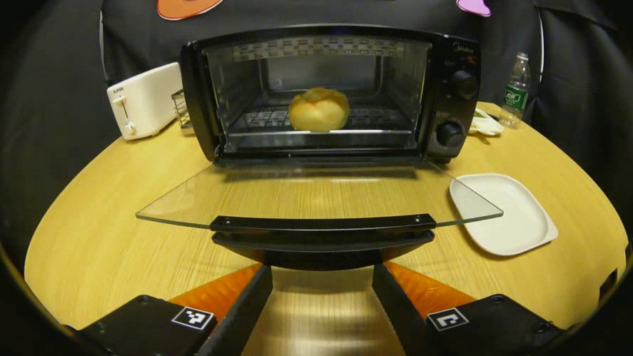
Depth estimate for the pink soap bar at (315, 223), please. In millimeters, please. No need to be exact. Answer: No pink soap bar in this image.
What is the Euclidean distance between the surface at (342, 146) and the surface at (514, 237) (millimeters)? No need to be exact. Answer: About 230mm.
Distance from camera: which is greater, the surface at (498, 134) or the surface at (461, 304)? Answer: The surface at (498, 134).
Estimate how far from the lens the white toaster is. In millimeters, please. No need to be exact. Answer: About 327mm.
